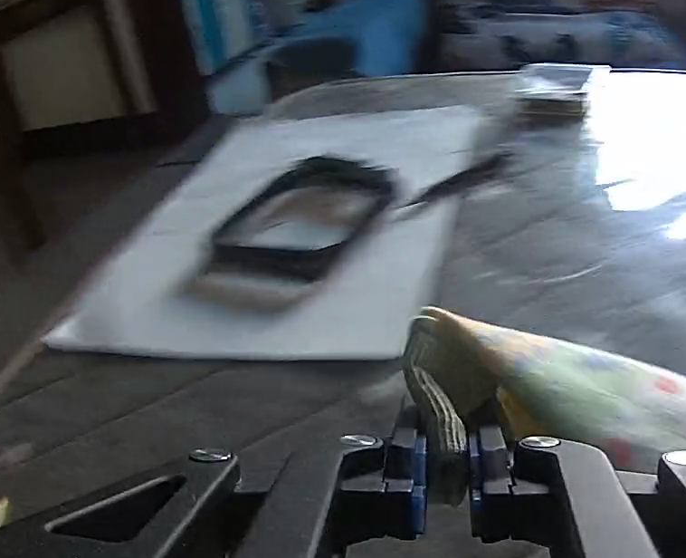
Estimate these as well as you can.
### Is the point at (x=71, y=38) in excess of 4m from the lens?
nope

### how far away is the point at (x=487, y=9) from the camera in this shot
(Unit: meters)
1.6

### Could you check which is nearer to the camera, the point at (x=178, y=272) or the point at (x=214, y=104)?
point at (x=178, y=272)

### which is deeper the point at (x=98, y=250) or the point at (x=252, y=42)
point at (x=252, y=42)

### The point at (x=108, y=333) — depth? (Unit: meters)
0.4

